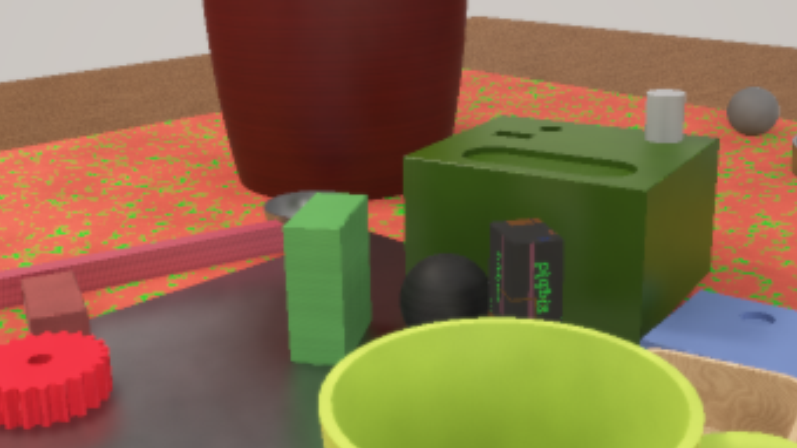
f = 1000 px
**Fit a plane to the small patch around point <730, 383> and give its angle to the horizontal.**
90°.

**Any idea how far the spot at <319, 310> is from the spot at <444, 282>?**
5.5cm.

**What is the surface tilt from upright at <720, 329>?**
90°.

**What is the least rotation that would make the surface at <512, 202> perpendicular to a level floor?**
0°.

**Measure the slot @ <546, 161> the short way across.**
3.1cm.

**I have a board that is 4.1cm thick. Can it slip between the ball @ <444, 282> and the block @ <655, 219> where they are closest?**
No.

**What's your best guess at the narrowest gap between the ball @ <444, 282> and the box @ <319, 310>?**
1.9cm.

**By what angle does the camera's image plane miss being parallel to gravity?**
18°.

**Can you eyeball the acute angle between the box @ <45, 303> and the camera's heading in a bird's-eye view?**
24°.

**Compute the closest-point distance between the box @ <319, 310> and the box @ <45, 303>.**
9.7cm.

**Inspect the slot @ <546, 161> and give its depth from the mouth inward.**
0.4cm.

